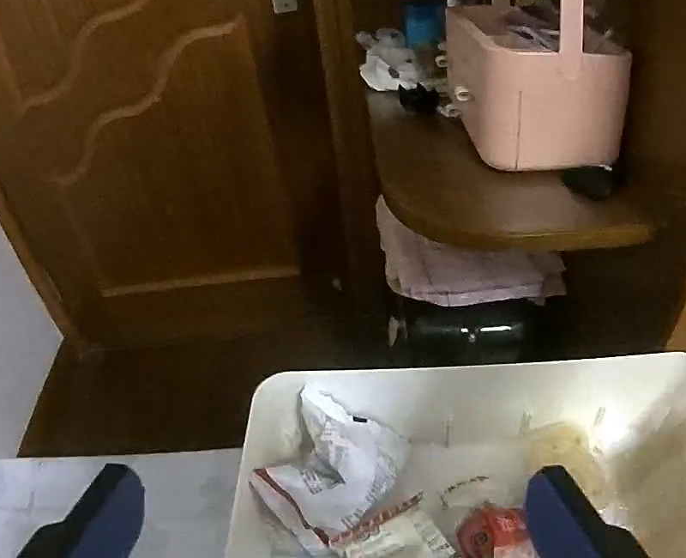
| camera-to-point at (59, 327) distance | 1.363 m |
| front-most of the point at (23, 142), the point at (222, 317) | the point at (23, 142) |
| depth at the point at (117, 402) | 1.283 m |
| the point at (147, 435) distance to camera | 1.196 m |
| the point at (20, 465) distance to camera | 0.396 m |
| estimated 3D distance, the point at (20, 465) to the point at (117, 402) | 0.949 m |
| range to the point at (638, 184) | 0.530 m |
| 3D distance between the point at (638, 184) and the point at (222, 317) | 1.084 m |
